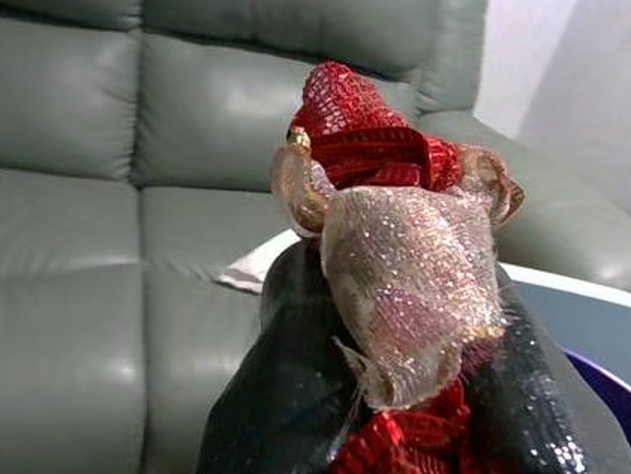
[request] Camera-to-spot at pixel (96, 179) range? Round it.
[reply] It's roughly 96 cm from the lens.
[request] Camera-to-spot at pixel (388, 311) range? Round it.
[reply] It's roughly 6 cm from the lens.
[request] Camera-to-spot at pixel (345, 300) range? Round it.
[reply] It's roughly 6 cm from the lens.
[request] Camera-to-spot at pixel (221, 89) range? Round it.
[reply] It's roughly 100 cm from the lens.
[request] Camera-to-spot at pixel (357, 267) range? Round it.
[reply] It's roughly 6 cm from the lens.
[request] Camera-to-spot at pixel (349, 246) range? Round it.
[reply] It's roughly 7 cm from the lens.
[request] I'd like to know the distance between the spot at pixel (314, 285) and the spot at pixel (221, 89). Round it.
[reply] About 97 cm, straight-line.
